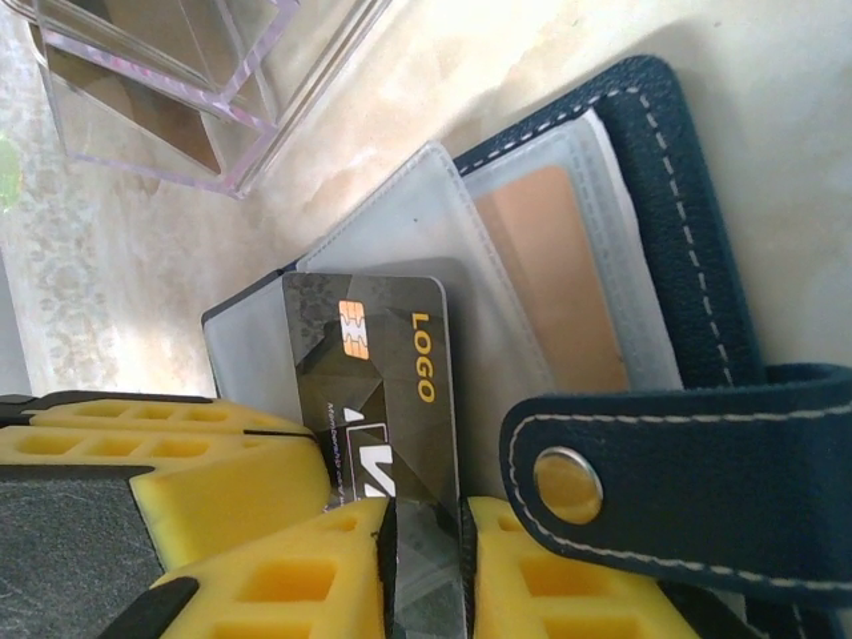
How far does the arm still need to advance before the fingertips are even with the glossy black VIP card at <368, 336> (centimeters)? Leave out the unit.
1.9

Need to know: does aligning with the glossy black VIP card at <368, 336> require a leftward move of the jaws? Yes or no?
Yes.

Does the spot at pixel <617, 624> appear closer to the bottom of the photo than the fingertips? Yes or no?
Yes.

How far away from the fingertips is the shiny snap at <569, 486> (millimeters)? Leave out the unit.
41

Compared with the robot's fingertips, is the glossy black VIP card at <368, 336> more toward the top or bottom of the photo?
Top.

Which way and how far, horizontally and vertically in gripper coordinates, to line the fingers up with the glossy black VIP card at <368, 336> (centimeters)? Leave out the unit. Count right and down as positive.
(-1.1, -2.8)

